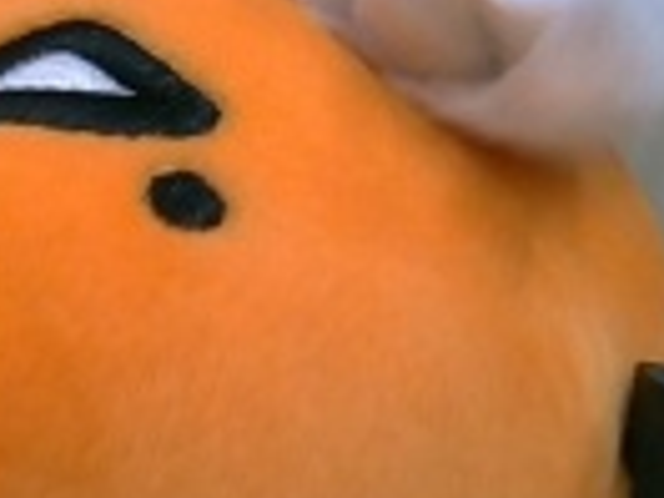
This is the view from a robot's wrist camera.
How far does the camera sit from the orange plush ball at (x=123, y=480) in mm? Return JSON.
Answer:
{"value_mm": 79}
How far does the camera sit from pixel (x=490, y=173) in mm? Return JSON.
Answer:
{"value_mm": 95}
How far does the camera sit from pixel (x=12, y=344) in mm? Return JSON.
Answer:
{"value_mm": 71}
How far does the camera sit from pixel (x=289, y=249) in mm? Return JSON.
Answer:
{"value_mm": 92}
